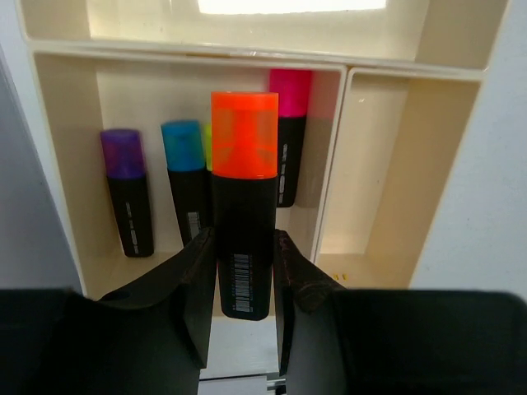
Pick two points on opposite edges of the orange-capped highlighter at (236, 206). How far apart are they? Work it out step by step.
Actual span ≈ 2.5 cm
Edges: (214, 206), (275, 206)
Span in the image = 275 - 214 = 61 px
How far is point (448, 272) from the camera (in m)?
0.32
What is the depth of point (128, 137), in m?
0.22
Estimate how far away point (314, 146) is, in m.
0.20
